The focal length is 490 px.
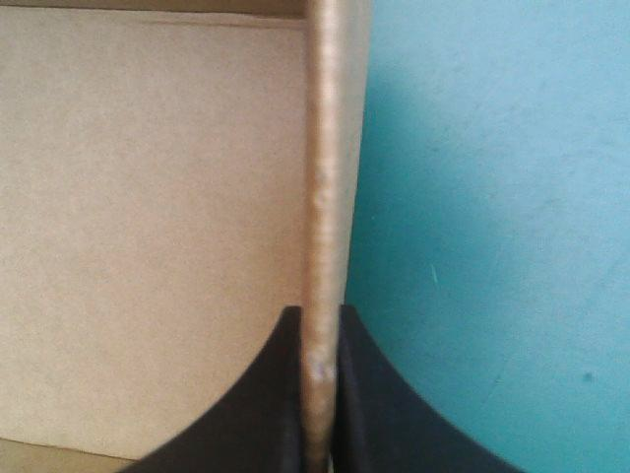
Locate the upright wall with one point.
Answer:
(331,147)

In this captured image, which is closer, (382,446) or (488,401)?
(382,446)

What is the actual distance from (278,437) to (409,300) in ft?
0.526

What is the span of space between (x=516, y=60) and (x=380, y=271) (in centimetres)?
10.4

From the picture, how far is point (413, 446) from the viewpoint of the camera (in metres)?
0.065

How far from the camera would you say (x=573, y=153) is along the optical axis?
197mm

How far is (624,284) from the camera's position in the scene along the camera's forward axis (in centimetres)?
19.9

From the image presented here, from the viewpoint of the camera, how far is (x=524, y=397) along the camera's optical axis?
0.213 metres

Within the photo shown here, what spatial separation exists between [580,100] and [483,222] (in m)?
0.060

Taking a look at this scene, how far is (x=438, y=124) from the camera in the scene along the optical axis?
20.6cm

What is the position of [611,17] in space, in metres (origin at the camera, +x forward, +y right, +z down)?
(0.186, 0.113, -0.074)

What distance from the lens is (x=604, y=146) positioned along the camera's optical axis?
0.194 meters

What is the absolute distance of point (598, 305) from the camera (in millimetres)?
202

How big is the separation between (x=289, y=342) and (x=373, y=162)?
13.1 cm

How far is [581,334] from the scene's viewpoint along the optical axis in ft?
0.674

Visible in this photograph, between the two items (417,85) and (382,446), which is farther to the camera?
(417,85)

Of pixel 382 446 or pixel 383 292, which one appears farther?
pixel 383 292

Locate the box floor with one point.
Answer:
(149, 226)

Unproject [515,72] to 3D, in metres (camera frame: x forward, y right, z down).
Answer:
(0.197, 0.081, -0.057)
